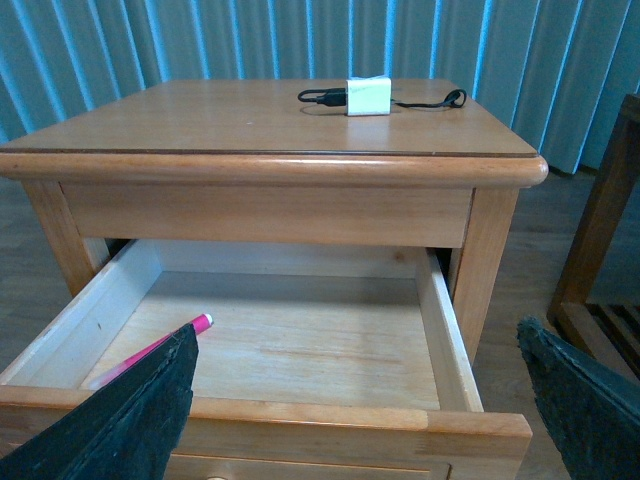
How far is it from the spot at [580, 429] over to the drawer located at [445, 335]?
267 mm
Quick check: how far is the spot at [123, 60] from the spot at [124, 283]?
1305 mm
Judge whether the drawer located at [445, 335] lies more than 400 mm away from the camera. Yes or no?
No
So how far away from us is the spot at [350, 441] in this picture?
229 mm
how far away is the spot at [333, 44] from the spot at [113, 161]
1292 mm
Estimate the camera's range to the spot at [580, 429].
80 mm
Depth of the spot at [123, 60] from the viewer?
1425 mm
